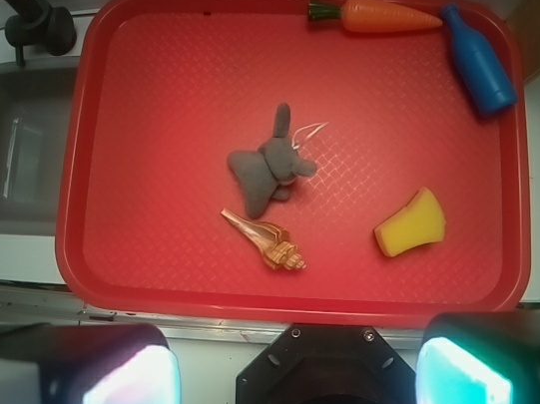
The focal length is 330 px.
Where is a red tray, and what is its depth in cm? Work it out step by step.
Pixel: (95, 178)
Opposite edges: (68, 147), (526, 164)
Span in the image = √((526 − 68)² + (164 − 147)²) = 458 px
Real span ≈ 41.7 cm
Depth = focal length × real span / span in the image = 330 × 41.7 / 458 = 30.0 cm
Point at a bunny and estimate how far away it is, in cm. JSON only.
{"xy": [269, 167], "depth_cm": 27.5}
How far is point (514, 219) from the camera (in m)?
0.29
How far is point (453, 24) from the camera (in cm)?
29.4
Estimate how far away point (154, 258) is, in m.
0.29
